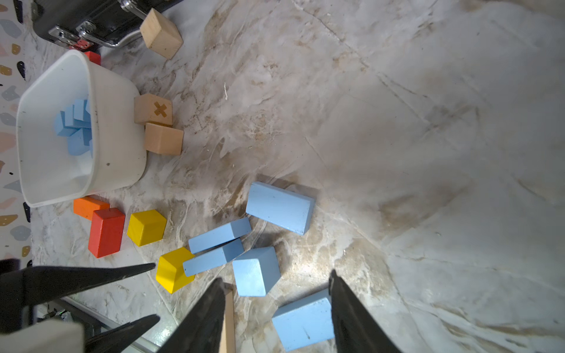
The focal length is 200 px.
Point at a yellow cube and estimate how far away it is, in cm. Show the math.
Pixel: (171, 277)
Edge pixels: (166, 253), (185, 284)
Size in the image = sqrt((185 - 166)^2 + (284 - 253)^2) = 36 px
Real size: about 4.1 cm
Distance = focal length * real size / size in the image = 200 * 4.1 / 36 = 22.8 cm
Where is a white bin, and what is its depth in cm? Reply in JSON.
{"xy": [59, 177], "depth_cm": 35.4}
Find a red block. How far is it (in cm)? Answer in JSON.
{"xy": [106, 228], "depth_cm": 28.8}
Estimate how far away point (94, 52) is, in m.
0.334
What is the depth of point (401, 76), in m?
0.147
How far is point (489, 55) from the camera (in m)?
0.127
